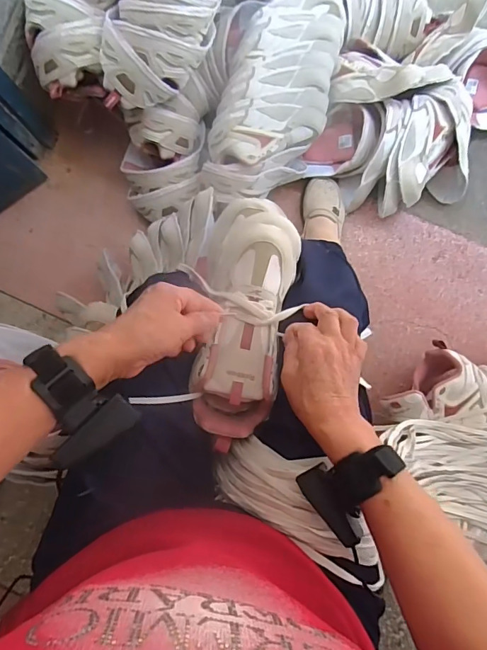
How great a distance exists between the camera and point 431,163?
89.0cm

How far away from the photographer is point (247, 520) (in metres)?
0.43

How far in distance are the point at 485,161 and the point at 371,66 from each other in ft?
1.18

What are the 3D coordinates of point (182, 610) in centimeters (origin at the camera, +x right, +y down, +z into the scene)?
(-3.2, 14.8, 22.6)

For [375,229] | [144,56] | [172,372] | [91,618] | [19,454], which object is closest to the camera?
[91,618]

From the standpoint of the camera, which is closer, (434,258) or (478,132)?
(434,258)

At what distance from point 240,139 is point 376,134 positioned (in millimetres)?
302

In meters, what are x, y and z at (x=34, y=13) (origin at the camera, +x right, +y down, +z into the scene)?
(-0.370, -0.550, 0.772)

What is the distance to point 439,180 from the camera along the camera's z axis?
93.9 centimetres

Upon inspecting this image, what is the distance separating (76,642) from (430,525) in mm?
241

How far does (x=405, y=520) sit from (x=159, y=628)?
19.7cm

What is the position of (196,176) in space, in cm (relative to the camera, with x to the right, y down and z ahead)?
(-9.2, -29.0, 85.5)

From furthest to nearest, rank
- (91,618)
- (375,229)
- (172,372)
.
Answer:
(375,229)
(172,372)
(91,618)

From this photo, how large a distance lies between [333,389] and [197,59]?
0.67m

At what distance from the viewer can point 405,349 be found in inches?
35.93

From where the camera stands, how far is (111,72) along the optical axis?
0.74m

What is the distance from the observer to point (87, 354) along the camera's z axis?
0.33 metres

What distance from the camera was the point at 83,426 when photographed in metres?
0.34

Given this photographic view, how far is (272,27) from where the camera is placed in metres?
0.83

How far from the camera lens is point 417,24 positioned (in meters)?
0.96

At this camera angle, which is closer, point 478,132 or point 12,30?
point 12,30

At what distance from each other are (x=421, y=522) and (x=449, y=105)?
856mm
